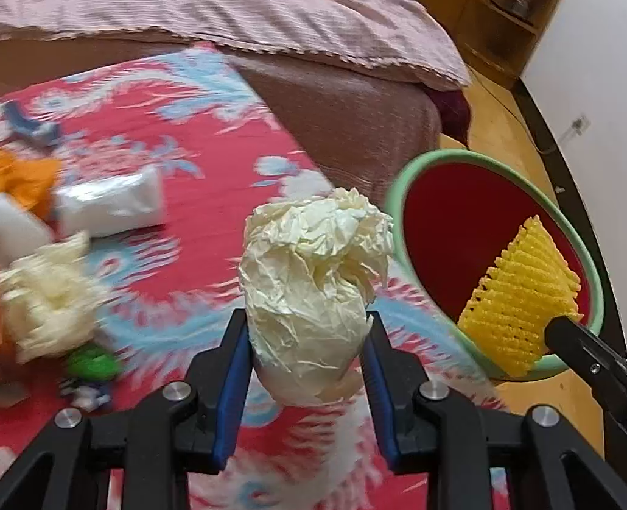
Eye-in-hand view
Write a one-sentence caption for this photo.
A gripper holds crumpled cream paper over a red patterned cloth, beside a round bin with a yellow foam net.

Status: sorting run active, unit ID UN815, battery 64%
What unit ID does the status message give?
Unit ID UN815

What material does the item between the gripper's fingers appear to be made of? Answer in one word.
Paper

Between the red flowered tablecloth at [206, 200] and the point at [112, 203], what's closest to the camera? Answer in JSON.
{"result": "point at [112, 203]"}

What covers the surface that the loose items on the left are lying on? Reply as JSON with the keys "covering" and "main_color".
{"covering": "patterned cloth", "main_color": "red"}

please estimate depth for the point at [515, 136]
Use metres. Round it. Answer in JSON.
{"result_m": 1.61}

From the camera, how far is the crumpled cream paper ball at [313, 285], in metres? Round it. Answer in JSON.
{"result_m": 0.11}

